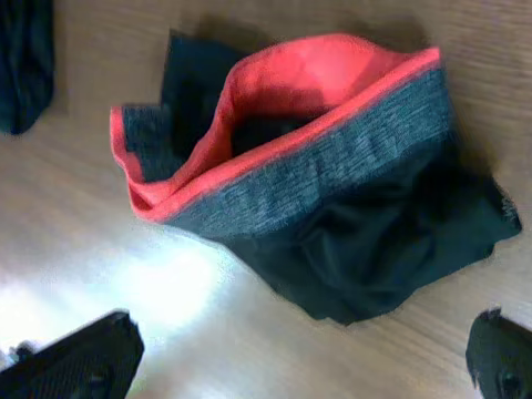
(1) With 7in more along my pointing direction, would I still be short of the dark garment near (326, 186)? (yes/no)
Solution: No
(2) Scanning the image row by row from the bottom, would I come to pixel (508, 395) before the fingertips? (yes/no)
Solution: Yes.
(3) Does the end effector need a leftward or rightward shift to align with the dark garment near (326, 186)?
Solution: Right for the dark garment near (326, 186).
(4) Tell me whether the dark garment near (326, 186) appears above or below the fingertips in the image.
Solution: The dark garment near (326, 186) appears above the fingertips in the image.
